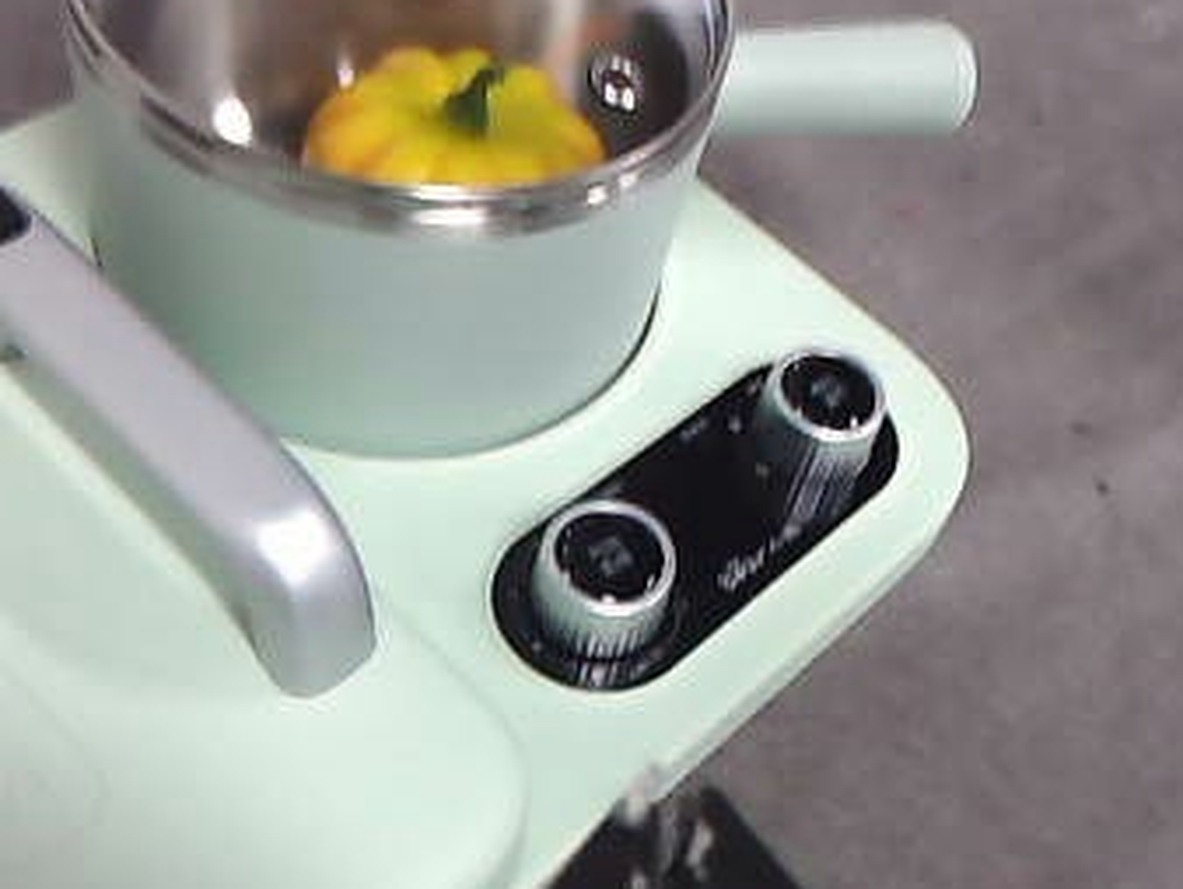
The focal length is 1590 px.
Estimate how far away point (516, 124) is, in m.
0.40
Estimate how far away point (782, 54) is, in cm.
44.0
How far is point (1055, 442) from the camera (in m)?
0.53
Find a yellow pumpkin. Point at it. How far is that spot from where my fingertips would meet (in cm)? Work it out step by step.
Where the fingertips would meet: at (683, 845), depth ≈ 12.3 cm
Yellow pumpkin: at (460, 113), depth ≈ 39.8 cm
Forward = object depth - fingertip depth = 39.8 - 12.3 = 27.5 cm
Right of the fingertips ≈ -5.4 cm
Down from the fingertips ≈ -11.7 cm
Straight-line distance = sqrt(forward^2 + right^2 + down^2) = sqrt(27.5^2 + (-5.4)^2 + (-11.7)^2) = 30.4 cm
